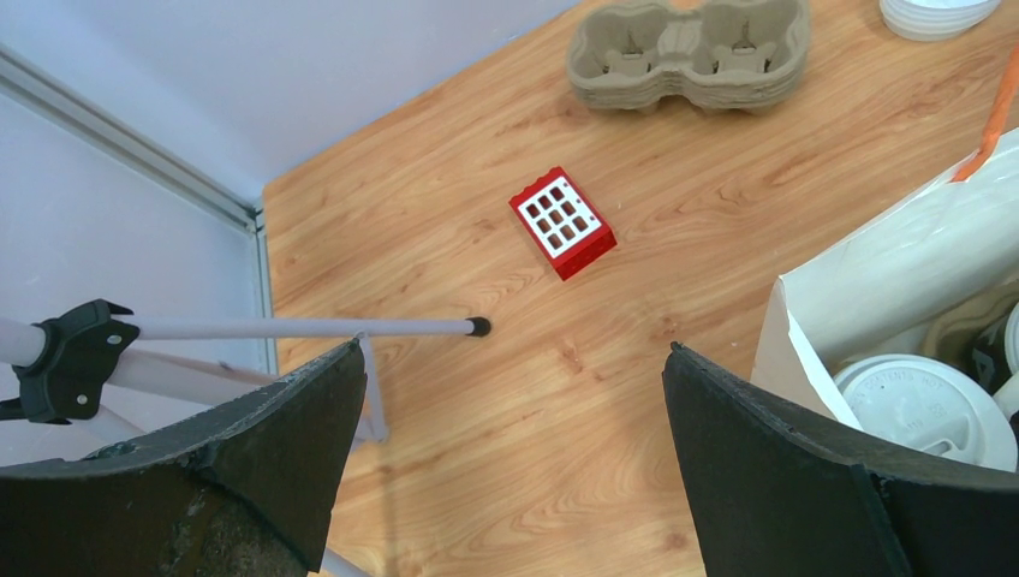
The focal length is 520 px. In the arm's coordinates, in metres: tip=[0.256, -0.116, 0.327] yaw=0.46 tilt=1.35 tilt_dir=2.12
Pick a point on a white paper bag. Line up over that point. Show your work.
White paper bag: at (935, 249)
Where the gripper would land: (656, 474)
Gap right in the image ≈ 0.152 m
Gap up in the image ≈ 0.066 m
Image right, in the arm's axes = (cos(yaw), sin(yaw)) = (cos(0.46), sin(0.46)) = (0.896, 0.444)
Image up, in the arm's axes = (-sin(yaw), cos(yaw)) = (-0.444, 0.896)
Move = gap right · image right + gap up · image up = 0.152 · (0.896, 0.444) + 0.066 · (-0.444, 0.896) = (0.107, 0.127) m
New position = tip + move = (0.256, -0.116) + (0.107, 0.127) = (0.363, 0.011) m
Distance to move = √(0.107² + 0.127²) = 0.166 m
Already lined up (within 0.02 m)? 0.166 ≥ 0.02, so no
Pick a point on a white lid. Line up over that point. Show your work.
White lid: at (922, 405)
Where the gripper would land: (656, 474)
Gap right in the image ≈ 0.155 m
Gap up in the image ≈ 0.016 m
Image right, in the arm's axes = (cos(yaw), sin(yaw)) = (cos(0.46), sin(0.46)) = (0.896, 0.444)
Image up, in the arm's axes = (-sin(yaw), cos(yaw)) = (-0.444, 0.896)
Move = gap right · image right + gap up · image up = 0.155 · (0.896, 0.444) + 0.016 · (-0.444, 0.896) = (0.132, 0.083) m
New position = tip + move = (0.256, -0.116) + (0.132, 0.083) = (0.388, -0.033) m
Distance to move = √(0.132² + 0.083²) = 0.156 m
Already lined up (within 0.02 m)? 0.156 ≥ 0.02, so no
